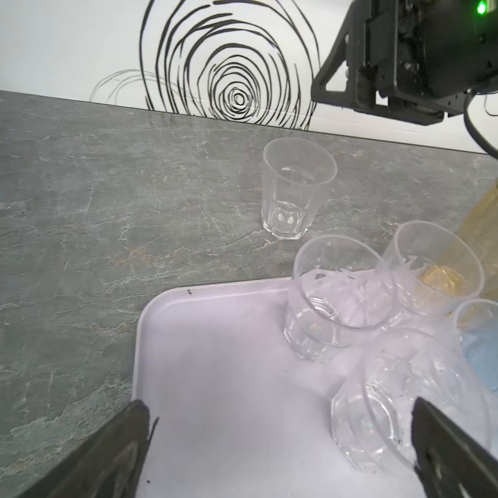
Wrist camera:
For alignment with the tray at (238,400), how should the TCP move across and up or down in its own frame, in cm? Left: 3.4 centimeters / down: 12.0 centimeters.
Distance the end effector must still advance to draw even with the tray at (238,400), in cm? 9.6 centimeters.
